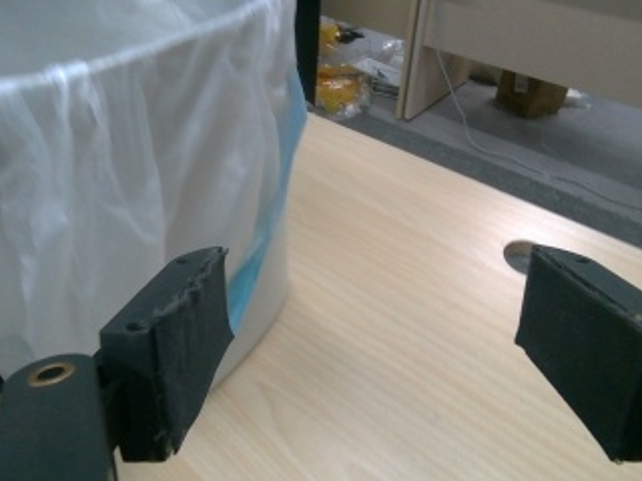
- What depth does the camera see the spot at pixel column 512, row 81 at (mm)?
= 1852
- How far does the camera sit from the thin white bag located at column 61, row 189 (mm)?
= 149
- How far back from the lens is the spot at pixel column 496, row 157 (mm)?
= 1615
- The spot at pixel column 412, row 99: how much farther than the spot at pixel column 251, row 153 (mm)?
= 1527
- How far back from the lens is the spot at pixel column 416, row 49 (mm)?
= 1592
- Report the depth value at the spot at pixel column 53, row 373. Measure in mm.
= 65
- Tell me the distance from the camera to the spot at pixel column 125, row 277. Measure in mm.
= 183
